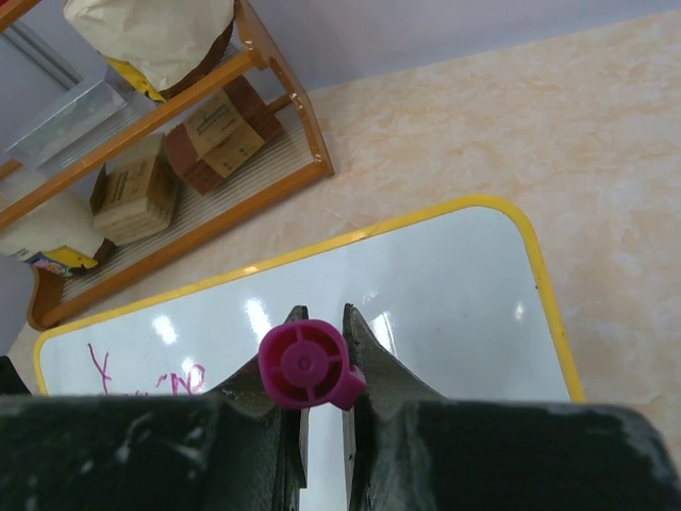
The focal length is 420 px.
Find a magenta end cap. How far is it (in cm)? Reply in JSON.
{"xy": [303, 361], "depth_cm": 7.8}
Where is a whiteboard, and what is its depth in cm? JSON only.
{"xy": [445, 290], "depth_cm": 19.6}
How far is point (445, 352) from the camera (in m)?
0.198
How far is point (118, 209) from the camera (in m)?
0.561
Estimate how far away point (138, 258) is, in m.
0.587
